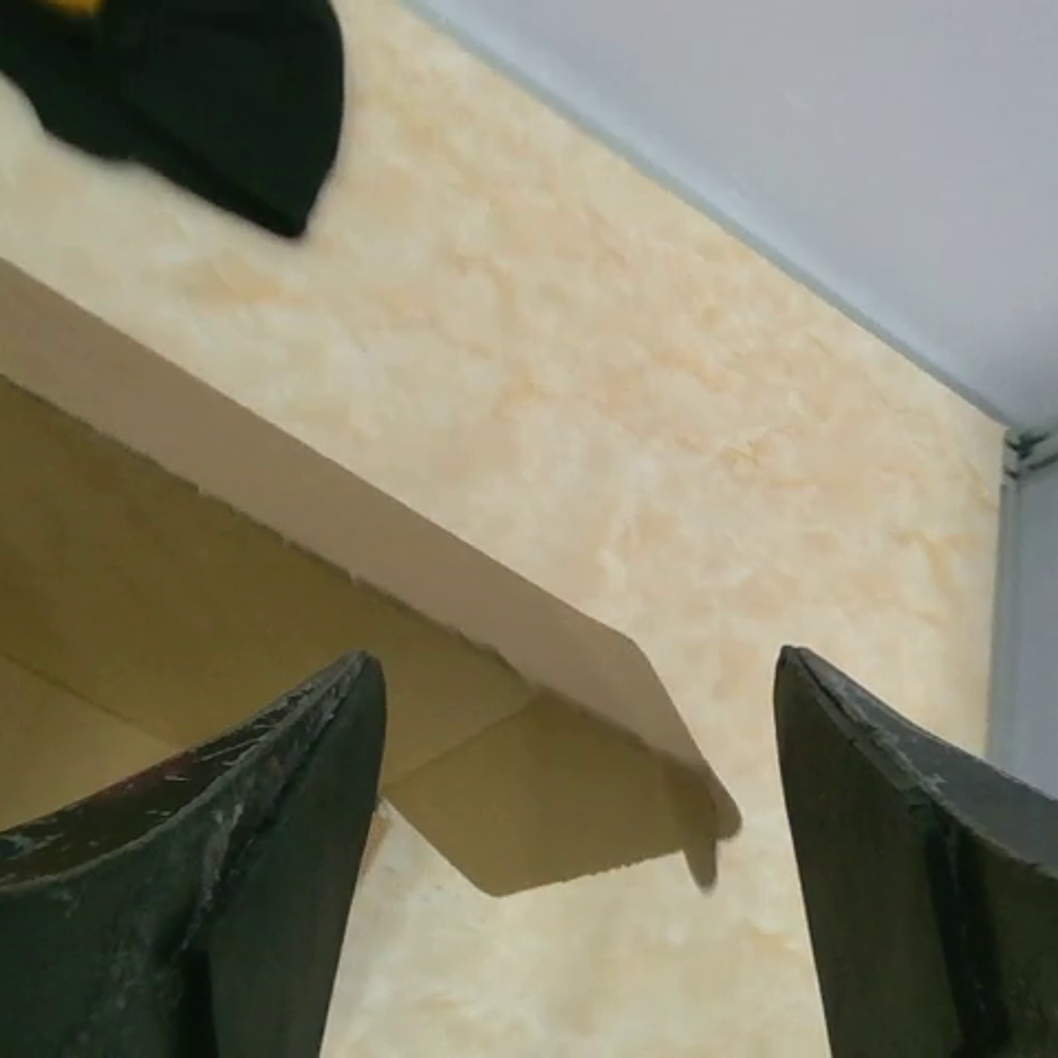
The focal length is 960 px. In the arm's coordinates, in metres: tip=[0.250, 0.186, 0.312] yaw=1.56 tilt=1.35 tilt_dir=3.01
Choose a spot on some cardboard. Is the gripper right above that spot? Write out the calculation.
Cardboard: pixel (36, 655)
Where the gripper would land: (229, 868)
Error right in the image ≈ -0.086 m
Error up in the image ≈ 0.065 m
Image right, in the arm's axes = (cos(yaw), sin(yaw)) = (cos(1.56), sin(1.56)) = (0.011, 1.000)
Image up, in the arm's axes = (-sin(yaw), cos(yaw)) = (-1.000, 0.011)
Move = error right × image right + error up × image up = -0.086 × (0.011, 1.000) + 0.065 × (-1.000, 0.011) = (-0.066, -0.085) m
Goal = tip + move = (0.250, 0.186) + (-0.066, -0.085) = (0.184, 0.101) m
Length of the move = √((-0.066)² + (-0.085)²) = 0.108 m
Lined up (within 0.02 m)? 0.108 ≥ 0.02, so no
